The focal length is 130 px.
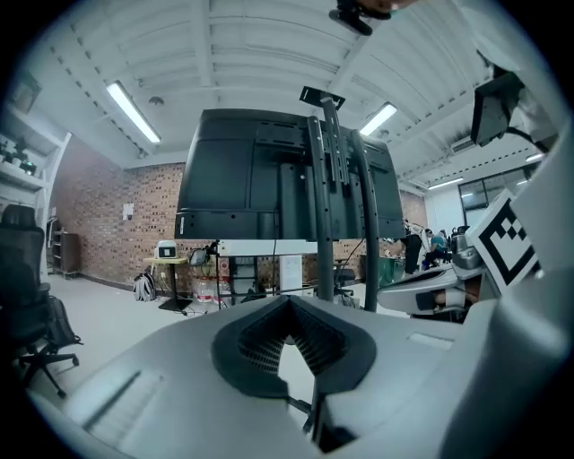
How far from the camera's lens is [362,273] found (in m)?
2.68

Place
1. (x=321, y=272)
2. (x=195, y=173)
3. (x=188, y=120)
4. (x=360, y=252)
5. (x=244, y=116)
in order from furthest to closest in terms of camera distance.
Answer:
(x=360, y=252)
(x=188, y=120)
(x=244, y=116)
(x=195, y=173)
(x=321, y=272)

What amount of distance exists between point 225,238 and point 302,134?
19.53 inches

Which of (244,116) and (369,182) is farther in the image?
(244,116)

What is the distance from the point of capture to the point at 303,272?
236.4 cm

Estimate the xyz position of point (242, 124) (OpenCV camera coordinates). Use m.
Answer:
(-0.203, -0.495, 0.517)

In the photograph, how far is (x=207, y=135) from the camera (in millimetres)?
477

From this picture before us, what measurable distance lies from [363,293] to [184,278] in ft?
10.19

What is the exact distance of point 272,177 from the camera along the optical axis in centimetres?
51.6

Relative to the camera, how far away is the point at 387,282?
2154mm

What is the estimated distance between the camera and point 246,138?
509 mm

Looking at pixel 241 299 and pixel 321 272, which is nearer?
pixel 321 272

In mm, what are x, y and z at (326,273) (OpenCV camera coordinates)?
(119, 132, 388)

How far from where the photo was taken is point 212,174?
46.8 cm

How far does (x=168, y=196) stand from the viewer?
1902 millimetres

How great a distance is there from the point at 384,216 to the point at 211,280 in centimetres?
203.1

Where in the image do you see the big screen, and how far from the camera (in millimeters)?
[260,179], 504 millimeters

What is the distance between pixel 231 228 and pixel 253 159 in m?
0.30
